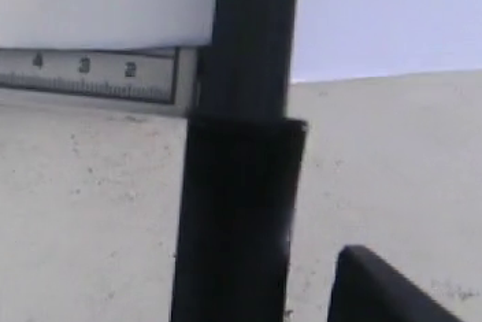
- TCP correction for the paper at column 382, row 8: 6 centimetres right / 4 centimetres up.
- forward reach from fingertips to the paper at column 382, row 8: 7 centimetres.
